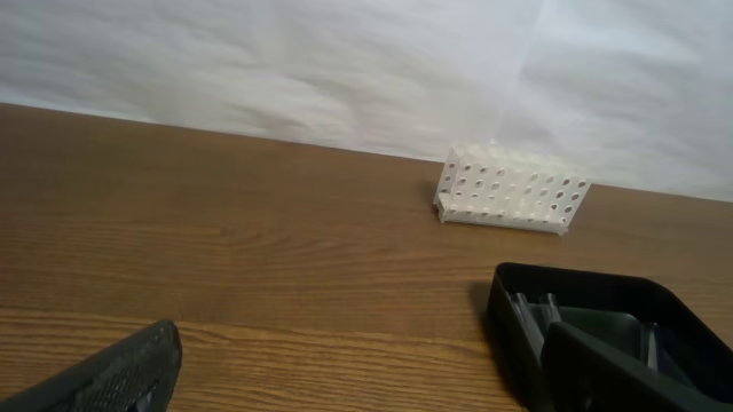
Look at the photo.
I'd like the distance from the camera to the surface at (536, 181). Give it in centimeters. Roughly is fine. 46 cm
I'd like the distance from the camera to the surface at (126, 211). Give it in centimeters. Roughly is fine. 39 cm
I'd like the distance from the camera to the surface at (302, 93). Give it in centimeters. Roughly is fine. 58 cm
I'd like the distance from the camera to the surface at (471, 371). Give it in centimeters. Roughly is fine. 29 cm
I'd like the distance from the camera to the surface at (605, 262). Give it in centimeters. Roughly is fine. 46 cm
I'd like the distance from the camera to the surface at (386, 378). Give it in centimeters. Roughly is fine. 28 cm
